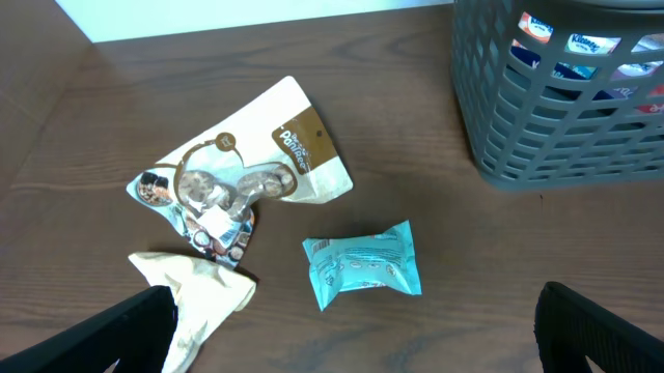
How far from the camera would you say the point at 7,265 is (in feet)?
1.507

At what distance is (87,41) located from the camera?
68.4 centimetres

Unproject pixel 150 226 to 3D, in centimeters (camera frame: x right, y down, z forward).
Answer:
(-24.8, 5.4, 45.4)

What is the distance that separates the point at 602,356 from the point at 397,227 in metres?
0.307

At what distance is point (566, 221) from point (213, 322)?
0.408m

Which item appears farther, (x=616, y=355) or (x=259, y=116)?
(x=259, y=116)

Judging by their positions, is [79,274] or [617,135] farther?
[79,274]

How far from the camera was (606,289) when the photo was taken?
33.7 centimetres

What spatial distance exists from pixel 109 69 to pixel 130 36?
91 millimetres

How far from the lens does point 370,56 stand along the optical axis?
54.7 centimetres

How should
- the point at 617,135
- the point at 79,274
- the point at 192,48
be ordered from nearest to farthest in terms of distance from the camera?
the point at 617,135, the point at 79,274, the point at 192,48

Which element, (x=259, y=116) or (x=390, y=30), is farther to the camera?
(x=390, y=30)

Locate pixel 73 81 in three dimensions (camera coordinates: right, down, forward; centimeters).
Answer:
(-50.2, -20.3, 64.0)

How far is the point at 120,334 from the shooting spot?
7.3cm

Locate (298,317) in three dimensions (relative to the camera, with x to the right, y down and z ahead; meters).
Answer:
(-0.040, 0.144, 0.369)

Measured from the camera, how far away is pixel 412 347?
33.9 centimetres

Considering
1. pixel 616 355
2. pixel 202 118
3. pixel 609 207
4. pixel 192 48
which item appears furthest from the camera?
pixel 192 48

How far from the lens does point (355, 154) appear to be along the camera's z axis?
0.460 metres

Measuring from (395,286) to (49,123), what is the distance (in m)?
0.657

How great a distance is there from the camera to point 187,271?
1.192 feet

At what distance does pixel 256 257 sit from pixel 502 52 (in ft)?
1.083

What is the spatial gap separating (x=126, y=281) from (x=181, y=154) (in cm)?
18.0

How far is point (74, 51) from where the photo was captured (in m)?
0.655
